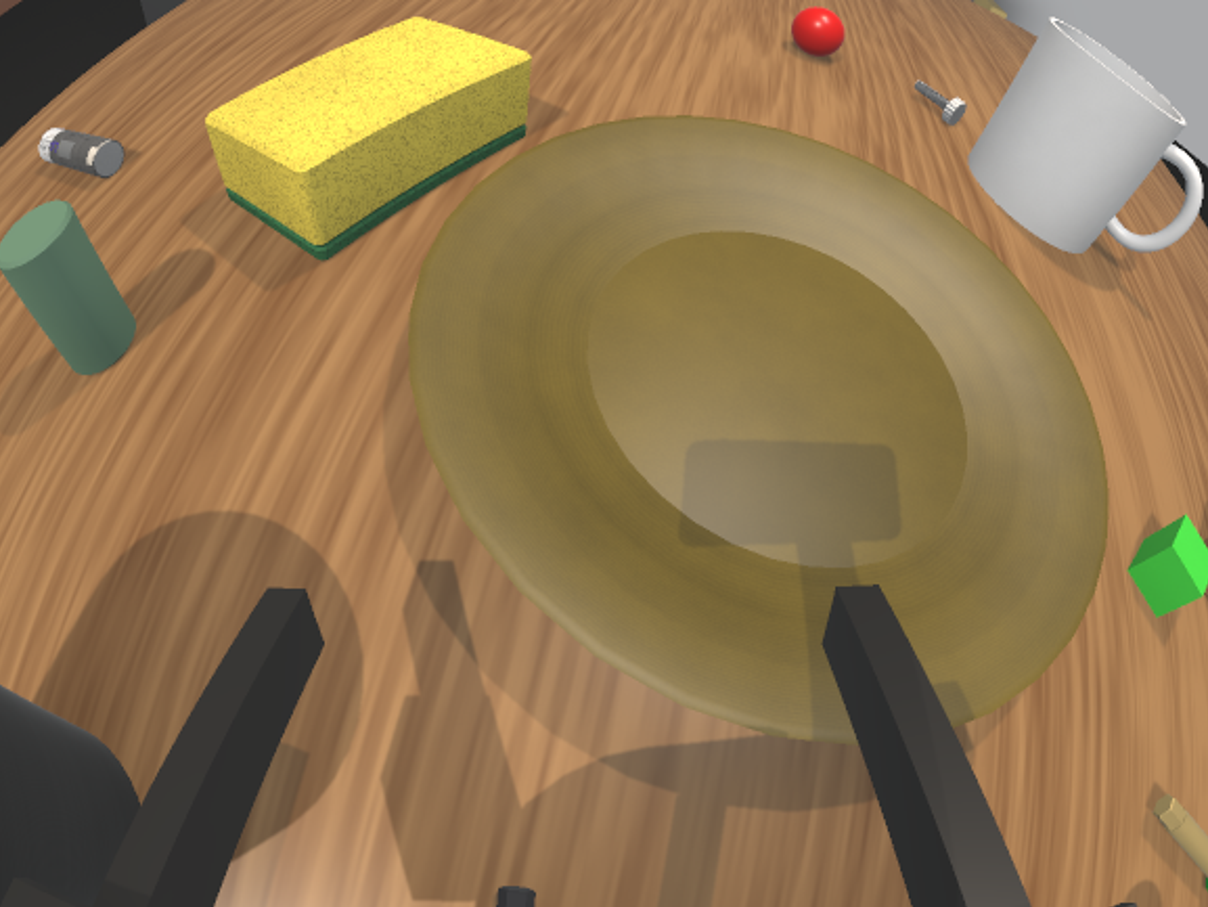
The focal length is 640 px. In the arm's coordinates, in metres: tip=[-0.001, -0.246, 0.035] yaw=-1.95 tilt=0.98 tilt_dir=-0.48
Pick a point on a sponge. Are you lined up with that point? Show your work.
Sponge: pixel (369, 128)
Where the gripper would land if lowered straight down: (550, 674)
Offset right in the picture ≈ -0.066 m
Offset up in the picture ≈ 0.150 m
Picture right, in the arm's axes = (cos(yaw), sin(yaw)) = (cos(-1.95), sin(-1.95)) = (-0.370, -0.929)
Picture up, in the arm's axes = (-sin(yaw), cos(yaw)) = (0.929, -0.370)
Move = offset right × picture right + offset up × picture up = -0.066 × (-0.370, -0.929) + 0.150 × (0.929, -0.370) = (0.164, 0.006) m
New position = tip + move = (-0.001, -0.246) + (0.164, 0.006) = (0.163, -0.240) m
Length of the move = √(0.164² + 0.006²) = 0.164 m
Lined up (within 0.02 m)? 0.164 ≥ 0.02, so no
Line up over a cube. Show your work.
Cube: pixel (1173, 566)
Where the gripper would land if lowered straight down: (550, 674)
Offset right in the picture ≈ 0.215 m
Offset up in the picture ≈ 0.022 m
Picture right, in the arm's axes = (cos(yaw), sin(yaw)) = (cos(-1.95), sin(-1.95)) = (-0.370, -0.929)
Picture up, in the arm's axes = (-sin(yaw), cos(yaw)) = (0.929, -0.370)
Move = offset right × picture right + offset up × picture up = 0.215 × (-0.370, -0.929) + 0.022 × (0.929, -0.370) = (-0.059, -0.208) m
New position = tip + move = (-0.001, -0.246) + (-0.059, -0.208) = (-0.060, -0.454) m
Length of the move = √((-0.059)² + (-0.208)²) = 0.216 m
Lined up before moving (within 0.02 m)? 0.216 ≥ 0.02, so no
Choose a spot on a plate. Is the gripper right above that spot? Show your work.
Plate: pixel (756, 417)
Where the gripper would land if lowered straight down: (550, 674)
Offset right in the picture ≈ 0.057 m
Offset up in the picture ≈ 0.073 m
Picture right, in the arm's axes = (cos(yaw), sin(yaw)) = (cos(-1.95), sin(-1.95)) = (-0.370, -0.929)
Picture up, in the arm's axes = (-sin(yaw), cos(yaw)) = (0.929, -0.370)
Move = offset right × picture right + offset up × picture up = 0.057 × (-0.370, -0.929) + 0.073 × (0.929, -0.370) = (0.047, -0.080) m
New position = tip + move = (-0.001, -0.246) + (0.047, -0.080) = (0.046, -0.326) m
Length of the move = √(0.047² + (-0.080)²) = 0.093 m
Lined up (within 0.02 m)? 0.093 ≥ 0.02, so no
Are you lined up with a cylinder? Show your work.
Cylinder: pixel (65, 288)
Where the gripper would land if lowered straight down: (550, 674)
Offset right in the picture ≈ -0.148 m
Offset up in the picture ≈ 0.085 m
Picture right, in the arm's axes = (cos(yaw), sin(yaw)) = (cos(-1.95), sin(-1.95)) = (-0.370, -0.929)
Picture up, in the arm's axes = (-sin(yaw), cos(yaw)) = (0.929, -0.370)
Move = offset right × picture right + offset up × picture up = -0.148 × (-0.370, -0.929) + 0.085 × (0.929, -0.370) = (0.134, 0.106) m
New position = tip + move = (-0.001, -0.246) + (0.134, 0.106) = (0.133, -0.140) m
Length of the move = √(0.134² + 0.106²) = 0.171 m
Lined up (within 0.02 m)? 0.171 ≥ 0.02, so no
